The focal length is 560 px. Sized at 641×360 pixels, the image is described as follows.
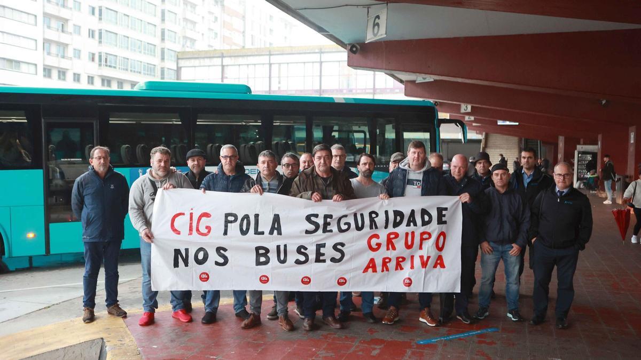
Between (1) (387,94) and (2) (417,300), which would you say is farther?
(1) (387,94)

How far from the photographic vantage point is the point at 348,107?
13.0 m

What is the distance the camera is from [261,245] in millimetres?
6262

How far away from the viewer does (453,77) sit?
12648mm

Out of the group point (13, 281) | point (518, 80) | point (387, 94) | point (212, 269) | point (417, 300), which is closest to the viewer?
point (212, 269)

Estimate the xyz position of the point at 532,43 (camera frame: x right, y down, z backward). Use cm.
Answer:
(440, -284, -1171)

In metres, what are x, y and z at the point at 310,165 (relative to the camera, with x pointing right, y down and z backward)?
(-0.13, -0.20, -7.40)

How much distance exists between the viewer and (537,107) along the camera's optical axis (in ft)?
62.5

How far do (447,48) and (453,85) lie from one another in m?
6.94

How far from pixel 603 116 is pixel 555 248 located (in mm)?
15360

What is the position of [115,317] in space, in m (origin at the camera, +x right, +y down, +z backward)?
(-2.45, 1.65, -6.75)

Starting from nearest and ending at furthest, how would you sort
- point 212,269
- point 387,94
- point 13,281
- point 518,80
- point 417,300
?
point 212,269
point 417,300
point 13,281
point 518,80
point 387,94

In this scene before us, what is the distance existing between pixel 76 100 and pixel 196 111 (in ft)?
7.38

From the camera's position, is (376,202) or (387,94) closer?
(376,202)

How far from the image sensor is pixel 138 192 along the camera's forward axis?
6406mm

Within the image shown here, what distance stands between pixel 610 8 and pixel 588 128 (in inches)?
819

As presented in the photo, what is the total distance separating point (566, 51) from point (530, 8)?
194 inches

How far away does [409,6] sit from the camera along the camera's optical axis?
9742 millimetres

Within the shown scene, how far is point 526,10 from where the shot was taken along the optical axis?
7262 mm

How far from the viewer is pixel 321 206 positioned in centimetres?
624

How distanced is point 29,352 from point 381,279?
12.3 feet

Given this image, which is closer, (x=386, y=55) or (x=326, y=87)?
(x=386, y=55)

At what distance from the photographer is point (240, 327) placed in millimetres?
6367
